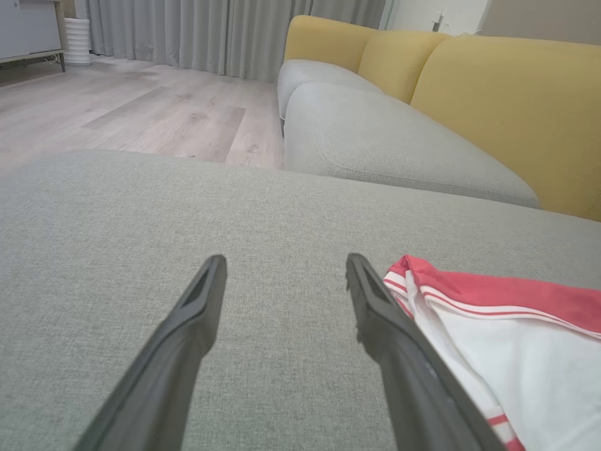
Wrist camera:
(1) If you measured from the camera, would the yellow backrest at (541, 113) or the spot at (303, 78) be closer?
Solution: The yellow backrest at (541, 113).
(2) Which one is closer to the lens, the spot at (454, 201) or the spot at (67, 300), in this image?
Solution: The spot at (67, 300).
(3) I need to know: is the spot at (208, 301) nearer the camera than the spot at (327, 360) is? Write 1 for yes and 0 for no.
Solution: 1
